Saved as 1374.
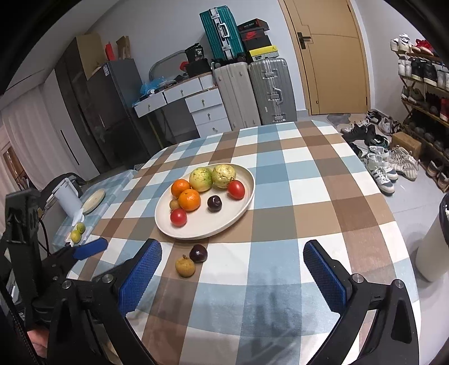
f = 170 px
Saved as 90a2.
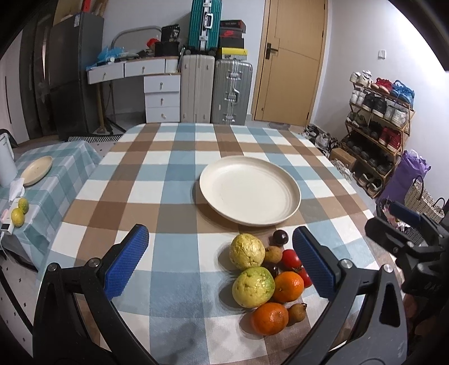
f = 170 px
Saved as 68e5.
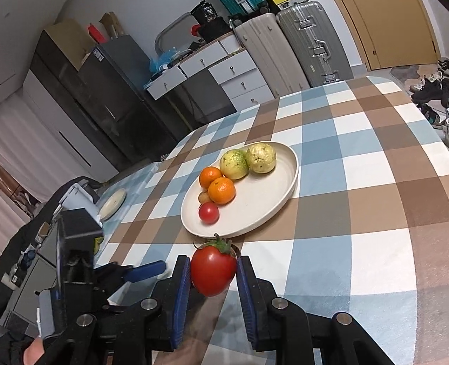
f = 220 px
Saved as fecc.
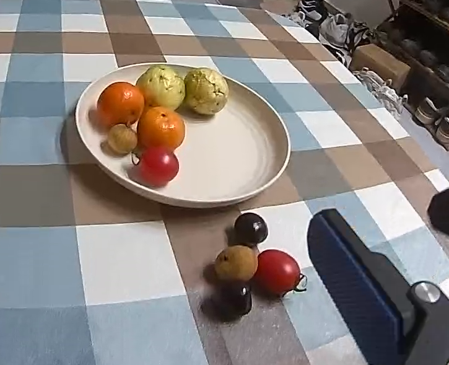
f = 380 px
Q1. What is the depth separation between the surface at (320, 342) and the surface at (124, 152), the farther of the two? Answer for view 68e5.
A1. 299.1 cm

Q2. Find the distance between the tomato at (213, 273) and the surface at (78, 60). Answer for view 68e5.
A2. 327.6 cm

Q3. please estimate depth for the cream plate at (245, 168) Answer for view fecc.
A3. 39.4 cm

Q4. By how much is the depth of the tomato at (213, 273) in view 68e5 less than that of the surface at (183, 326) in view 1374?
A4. 5.2 cm

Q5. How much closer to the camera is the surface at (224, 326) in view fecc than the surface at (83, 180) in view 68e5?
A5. 156.6 cm

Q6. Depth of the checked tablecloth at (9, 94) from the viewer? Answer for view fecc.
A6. 38.0 cm

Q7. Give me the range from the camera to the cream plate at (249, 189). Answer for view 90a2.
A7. 39.0 cm

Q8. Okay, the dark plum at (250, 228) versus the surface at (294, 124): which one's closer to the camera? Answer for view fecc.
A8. The dark plum at (250, 228)

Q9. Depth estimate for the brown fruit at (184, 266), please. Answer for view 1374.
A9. 21.6 cm

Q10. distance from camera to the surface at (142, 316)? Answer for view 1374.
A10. 18.1 cm

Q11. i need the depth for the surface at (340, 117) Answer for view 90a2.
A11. 205.6 cm

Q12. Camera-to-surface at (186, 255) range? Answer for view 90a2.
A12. 24.9 cm

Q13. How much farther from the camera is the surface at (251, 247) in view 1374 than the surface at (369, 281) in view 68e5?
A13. 9.0 cm

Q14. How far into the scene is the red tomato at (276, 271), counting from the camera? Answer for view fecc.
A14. 28.6 cm

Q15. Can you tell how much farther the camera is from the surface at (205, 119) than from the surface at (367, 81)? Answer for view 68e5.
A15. 234.8 cm

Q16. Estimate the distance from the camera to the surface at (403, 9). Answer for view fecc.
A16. 184.6 cm

